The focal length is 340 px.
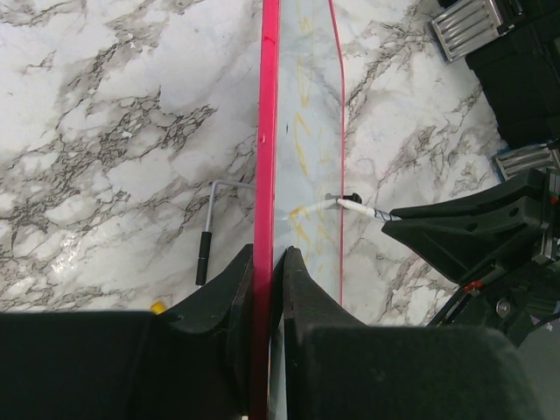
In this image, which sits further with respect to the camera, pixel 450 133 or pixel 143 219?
pixel 450 133

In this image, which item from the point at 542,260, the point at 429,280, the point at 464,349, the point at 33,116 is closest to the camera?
the point at 464,349

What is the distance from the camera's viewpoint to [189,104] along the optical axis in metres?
0.344

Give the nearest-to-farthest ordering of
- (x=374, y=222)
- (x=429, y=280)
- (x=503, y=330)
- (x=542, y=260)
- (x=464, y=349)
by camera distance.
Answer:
(x=464, y=349) < (x=542, y=260) < (x=374, y=222) < (x=429, y=280) < (x=503, y=330)

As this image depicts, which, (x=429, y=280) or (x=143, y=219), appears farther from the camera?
(x=429, y=280)

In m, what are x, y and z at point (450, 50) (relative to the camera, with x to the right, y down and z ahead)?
(0.235, -0.229, 0.474)

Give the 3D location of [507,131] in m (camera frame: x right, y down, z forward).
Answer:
(0.344, -0.126, 0.519)

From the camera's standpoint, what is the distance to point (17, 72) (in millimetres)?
288

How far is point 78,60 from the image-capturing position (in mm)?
306

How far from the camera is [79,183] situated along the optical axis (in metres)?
0.303

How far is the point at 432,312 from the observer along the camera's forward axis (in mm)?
465

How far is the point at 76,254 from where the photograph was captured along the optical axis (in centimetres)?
30.1

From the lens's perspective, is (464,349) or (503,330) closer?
(464,349)

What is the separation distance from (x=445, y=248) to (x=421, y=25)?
0.348m

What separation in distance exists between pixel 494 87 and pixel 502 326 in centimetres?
35.7

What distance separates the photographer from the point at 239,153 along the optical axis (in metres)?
0.363

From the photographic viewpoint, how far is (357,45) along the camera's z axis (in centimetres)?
42.9

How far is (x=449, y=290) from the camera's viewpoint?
1.569ft

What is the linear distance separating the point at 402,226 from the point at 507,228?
0.085m

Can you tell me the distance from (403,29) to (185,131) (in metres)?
0.333

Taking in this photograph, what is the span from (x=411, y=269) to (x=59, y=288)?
39.8cm

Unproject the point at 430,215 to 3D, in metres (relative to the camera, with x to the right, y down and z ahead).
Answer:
(0.131, 0.001, 0.302)

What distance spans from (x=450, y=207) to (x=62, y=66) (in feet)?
1.184
